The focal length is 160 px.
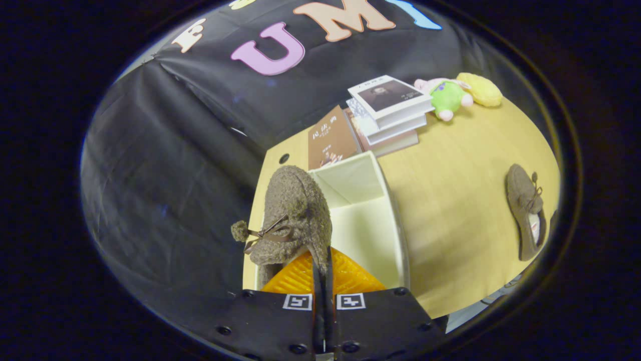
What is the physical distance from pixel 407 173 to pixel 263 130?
0.77 m

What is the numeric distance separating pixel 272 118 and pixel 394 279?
0.89 meters

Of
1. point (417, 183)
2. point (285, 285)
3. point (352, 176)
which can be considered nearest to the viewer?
point (285, 285)

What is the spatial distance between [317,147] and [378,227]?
321 millimetres

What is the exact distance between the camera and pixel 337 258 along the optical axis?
12.0 centimetres

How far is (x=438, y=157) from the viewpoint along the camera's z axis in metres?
0.32

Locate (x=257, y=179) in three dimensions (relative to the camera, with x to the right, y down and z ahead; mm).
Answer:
(-352, -46, 812)

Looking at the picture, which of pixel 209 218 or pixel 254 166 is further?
pixel 254 166

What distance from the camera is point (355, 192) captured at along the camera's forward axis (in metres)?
0.31

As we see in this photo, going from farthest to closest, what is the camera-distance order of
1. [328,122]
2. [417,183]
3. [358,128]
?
[328,122], [358,128], [417,183]

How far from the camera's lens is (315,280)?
0.09 m

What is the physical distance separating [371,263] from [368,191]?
6.53 inches

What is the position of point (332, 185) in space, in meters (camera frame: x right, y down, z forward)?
(0.014, -0.003, 0.289)

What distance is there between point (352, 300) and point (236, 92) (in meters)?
0.93

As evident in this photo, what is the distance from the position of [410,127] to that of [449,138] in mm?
120

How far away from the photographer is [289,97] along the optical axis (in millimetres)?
670

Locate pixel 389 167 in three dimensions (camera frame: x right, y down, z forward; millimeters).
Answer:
(160, -54, 381)

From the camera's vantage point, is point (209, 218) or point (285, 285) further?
point (209, 218)

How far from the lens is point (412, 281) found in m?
0.23

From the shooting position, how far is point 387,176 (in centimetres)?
37.4

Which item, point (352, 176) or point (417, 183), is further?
point (417, 183)

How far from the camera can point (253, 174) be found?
2.605 ft

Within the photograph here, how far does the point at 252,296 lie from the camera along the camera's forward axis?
0.06m
